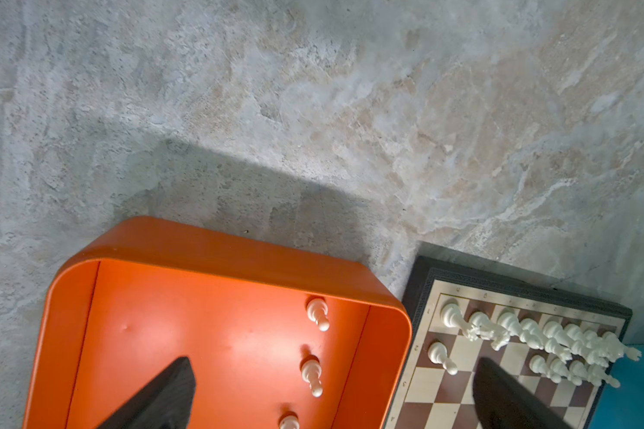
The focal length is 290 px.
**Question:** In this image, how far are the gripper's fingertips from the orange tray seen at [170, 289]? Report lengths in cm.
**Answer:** About 13.8 cm.

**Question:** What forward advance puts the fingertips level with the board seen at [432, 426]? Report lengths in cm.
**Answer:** About 8.8 cm.

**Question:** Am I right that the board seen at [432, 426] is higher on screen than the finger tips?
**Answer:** No.

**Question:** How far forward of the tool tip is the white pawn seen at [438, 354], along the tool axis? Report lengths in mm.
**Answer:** About 97 mm.

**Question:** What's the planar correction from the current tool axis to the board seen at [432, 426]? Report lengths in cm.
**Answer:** Right: 9.1 cm, then down: 19.6 cm.

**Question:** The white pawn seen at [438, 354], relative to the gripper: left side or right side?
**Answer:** Right.

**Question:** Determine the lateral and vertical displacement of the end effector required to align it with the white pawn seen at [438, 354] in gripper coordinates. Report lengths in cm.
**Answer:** Right: 8.7 cm, then down: 11.9 cm.

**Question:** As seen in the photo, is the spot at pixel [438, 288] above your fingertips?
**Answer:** Yes.

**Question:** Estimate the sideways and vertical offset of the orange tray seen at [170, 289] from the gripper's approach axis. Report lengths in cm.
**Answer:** Left: 10.2 cm, then down: 4.1 cm.

